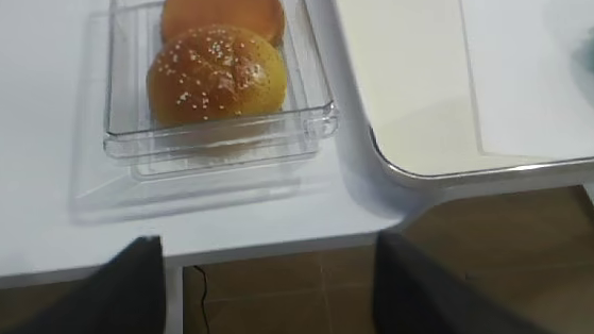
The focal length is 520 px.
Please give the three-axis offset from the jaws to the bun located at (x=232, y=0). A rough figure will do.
2 cm left, then 5 cm up, then 31 cm forward.

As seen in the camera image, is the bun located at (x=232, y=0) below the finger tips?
No.

